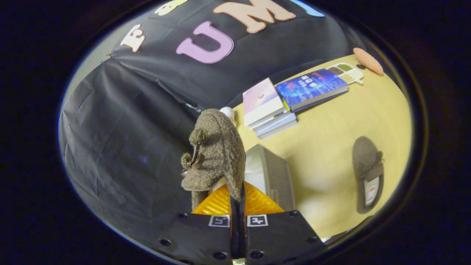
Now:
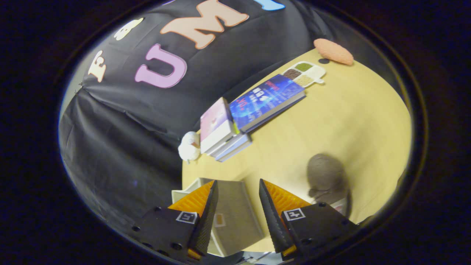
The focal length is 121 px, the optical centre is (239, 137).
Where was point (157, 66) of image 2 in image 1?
[203, 41]
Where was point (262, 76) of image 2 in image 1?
[303, 68]
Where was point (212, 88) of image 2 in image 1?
[253, 71]
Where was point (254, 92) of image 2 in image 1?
[302, 78]
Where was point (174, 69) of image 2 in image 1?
[220, 46]
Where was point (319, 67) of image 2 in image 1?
[357, 70]
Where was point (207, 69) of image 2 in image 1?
[255, 51]
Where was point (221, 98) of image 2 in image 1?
[267, 79]
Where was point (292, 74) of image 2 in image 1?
[336, 71]
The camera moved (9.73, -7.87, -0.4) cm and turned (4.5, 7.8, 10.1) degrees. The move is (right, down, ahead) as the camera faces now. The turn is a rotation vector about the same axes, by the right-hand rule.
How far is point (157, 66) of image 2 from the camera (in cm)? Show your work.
Same point in image 1: (203, 41)
Lens distortion: too large to triangulate
Depth ≈ 41.7 cm
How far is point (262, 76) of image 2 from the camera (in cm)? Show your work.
Same point in image 1: (303, 68)
Lens distortion: too large to triangulate
Depth ≈ 62.4 cm
